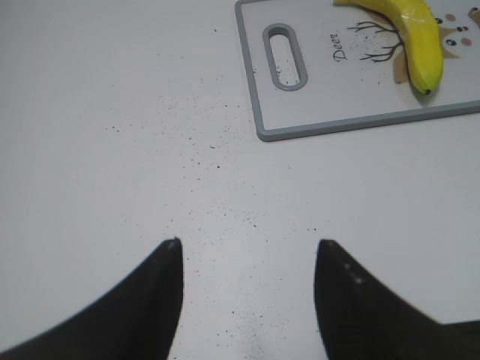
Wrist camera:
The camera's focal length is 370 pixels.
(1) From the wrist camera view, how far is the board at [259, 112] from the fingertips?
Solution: 28.8 cm
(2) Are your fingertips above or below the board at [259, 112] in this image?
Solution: below
